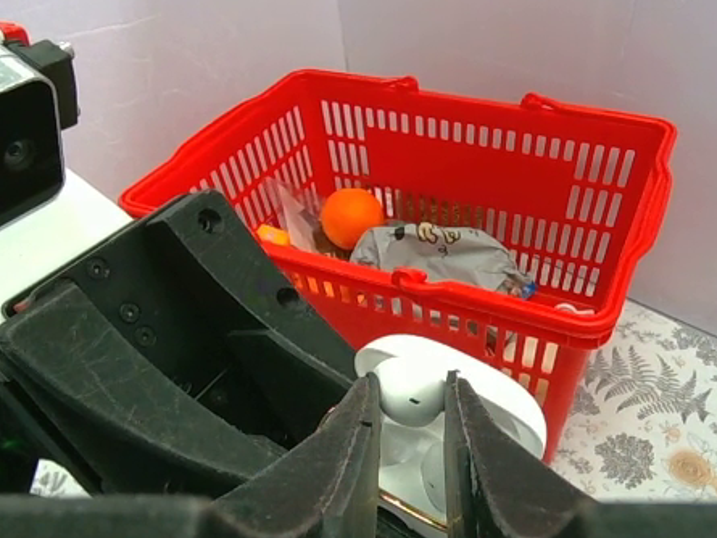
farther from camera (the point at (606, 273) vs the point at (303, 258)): point at (606, 273)
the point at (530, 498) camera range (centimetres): 7.5
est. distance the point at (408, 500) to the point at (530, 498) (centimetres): 8.3
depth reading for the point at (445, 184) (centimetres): 76.0
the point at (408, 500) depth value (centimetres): 15.3
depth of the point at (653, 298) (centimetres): 75.4
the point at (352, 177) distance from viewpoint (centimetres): 82.7
